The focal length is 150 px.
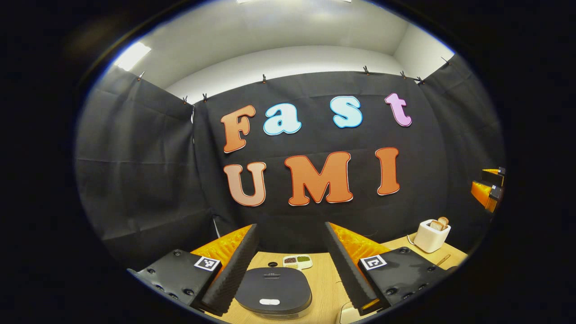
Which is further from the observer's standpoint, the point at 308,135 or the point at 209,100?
the point at 209,100

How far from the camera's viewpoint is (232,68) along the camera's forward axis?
1288 millimetres

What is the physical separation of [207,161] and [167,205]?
508 millimetres

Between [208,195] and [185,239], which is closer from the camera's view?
[185,239]

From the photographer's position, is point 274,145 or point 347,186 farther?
point 274,145

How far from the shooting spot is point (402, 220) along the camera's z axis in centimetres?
63.4

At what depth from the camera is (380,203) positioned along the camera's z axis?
2.269 feet

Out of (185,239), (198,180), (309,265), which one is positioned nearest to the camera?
(309,265)

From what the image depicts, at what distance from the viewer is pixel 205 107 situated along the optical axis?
1.048 metres

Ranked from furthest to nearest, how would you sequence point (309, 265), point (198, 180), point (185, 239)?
point (198, 180) > point (185, 239) > point (309, 265)

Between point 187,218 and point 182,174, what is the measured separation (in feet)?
1.180

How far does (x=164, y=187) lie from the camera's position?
636 millimetres

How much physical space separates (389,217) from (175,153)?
1530 millimetres

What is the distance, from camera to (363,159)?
0.742m

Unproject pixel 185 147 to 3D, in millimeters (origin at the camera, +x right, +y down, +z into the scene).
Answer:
(-825, -144, 946)

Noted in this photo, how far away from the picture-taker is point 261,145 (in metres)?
0.893

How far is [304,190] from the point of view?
0.799 metres

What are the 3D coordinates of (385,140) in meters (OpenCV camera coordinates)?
(0.604, -0.160, 0.726)

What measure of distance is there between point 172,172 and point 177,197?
197 mm

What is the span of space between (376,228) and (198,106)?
180.5cm

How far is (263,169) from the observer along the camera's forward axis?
87.5 centimetres

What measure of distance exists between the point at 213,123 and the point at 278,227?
0.985 meters

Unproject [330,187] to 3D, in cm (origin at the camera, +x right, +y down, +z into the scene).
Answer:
(23.8, 15.1, 76.2)
